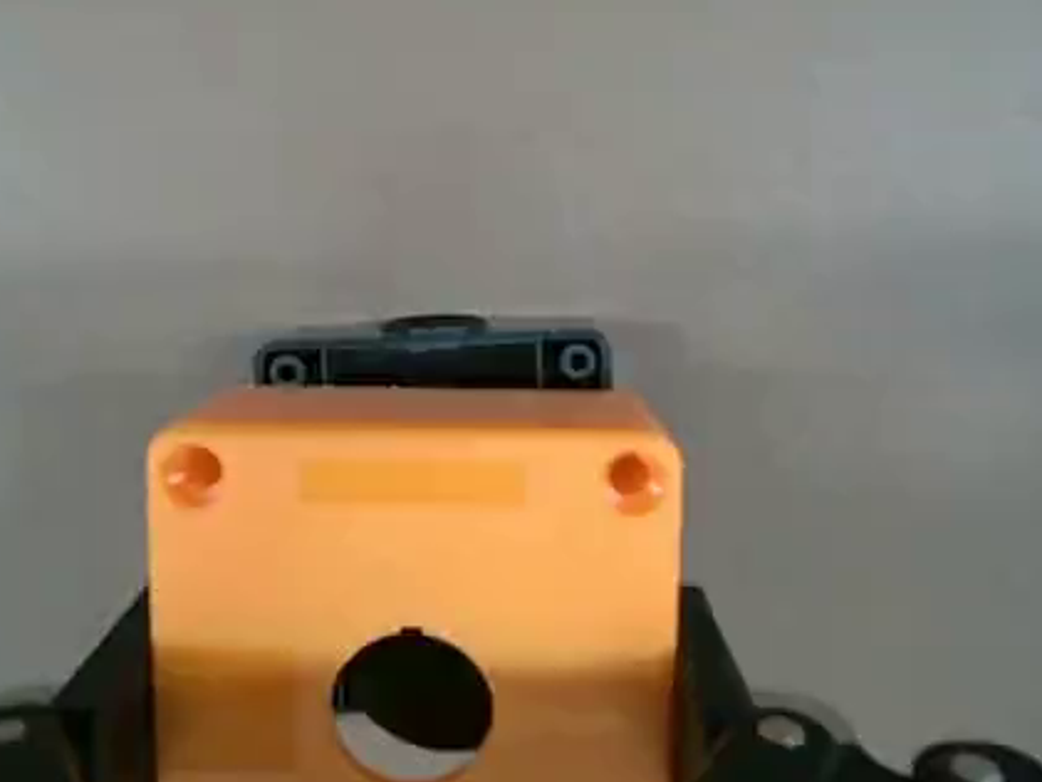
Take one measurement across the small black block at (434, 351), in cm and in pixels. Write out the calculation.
True span ≈ 6.8 cm
Edges: (261, 350), (610, 354)
Span in the image = √((610 - 261)² + (354 - 350)²) = 349 px
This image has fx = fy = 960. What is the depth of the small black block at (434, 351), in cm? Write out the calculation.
Distance from the camera = focal length × true span / span in the image = 960 × 6.8 / 349 = 18.7 cm
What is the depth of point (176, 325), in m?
0.215
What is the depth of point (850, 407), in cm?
21.8
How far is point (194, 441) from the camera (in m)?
0.125
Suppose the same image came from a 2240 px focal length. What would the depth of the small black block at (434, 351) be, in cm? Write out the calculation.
Distance from the camera = focal length × true span / span in the image = 2240 × 6.8 / 349 = 43.6 cm
